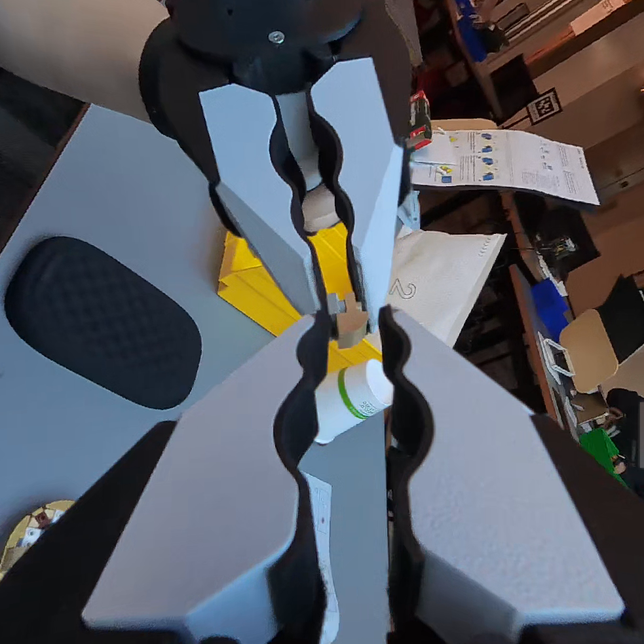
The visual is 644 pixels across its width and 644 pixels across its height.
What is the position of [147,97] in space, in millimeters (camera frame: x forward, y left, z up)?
(298, 89, 117)

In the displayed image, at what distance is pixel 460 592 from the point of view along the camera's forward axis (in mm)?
64

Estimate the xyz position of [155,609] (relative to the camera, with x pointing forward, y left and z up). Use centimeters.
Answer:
(6.4, 2.0, -3.6)

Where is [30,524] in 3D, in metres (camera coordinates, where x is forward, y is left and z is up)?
(0.382, 0.203, -0.146)

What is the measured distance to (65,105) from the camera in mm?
1601

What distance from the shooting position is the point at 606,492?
2.94 inches

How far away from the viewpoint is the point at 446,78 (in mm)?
4995

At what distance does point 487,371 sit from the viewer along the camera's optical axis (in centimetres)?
380.8

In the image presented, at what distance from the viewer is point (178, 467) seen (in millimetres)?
86

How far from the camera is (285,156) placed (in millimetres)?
200

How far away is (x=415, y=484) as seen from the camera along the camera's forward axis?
7.9 centimetres

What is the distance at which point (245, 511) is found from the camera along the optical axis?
7.6cm
